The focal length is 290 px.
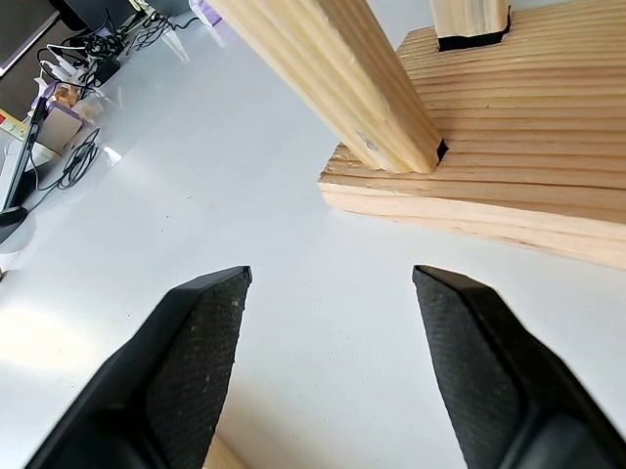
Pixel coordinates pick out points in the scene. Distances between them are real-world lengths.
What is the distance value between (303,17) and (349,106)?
1.30 inches

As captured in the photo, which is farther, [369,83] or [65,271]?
[65,271]

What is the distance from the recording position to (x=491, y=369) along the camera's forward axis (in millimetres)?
56

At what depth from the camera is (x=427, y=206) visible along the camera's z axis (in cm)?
14.2

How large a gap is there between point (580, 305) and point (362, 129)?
107 mm

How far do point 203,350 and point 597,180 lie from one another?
142 millimetres

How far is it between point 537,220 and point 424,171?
0.051m

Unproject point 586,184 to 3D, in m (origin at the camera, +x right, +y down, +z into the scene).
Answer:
(0.097, -0.026, 0.109)

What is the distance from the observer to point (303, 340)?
15.8cm

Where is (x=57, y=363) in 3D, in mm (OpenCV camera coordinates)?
(-237, 99, 264)

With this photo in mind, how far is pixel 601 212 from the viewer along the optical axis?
0.102m

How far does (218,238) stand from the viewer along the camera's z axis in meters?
0.243

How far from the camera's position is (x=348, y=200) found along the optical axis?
0.176 metres

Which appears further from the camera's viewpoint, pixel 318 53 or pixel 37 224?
pixel 37 224

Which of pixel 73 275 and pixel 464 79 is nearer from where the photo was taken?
pixel 464 79

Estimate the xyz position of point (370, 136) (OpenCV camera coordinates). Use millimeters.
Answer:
(20, -49, 125)

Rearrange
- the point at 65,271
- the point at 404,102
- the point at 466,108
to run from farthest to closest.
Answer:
the point at 65,271 > the point at 466,108 > the point at 404,102

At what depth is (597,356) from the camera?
10.1 cm

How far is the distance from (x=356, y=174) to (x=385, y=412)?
11.8cm

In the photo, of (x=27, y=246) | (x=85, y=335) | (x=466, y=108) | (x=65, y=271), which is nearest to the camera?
(x=466, y=108)

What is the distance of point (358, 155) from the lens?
0.146 meters

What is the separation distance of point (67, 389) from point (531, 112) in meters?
0.361

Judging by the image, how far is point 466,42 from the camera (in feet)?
0.561
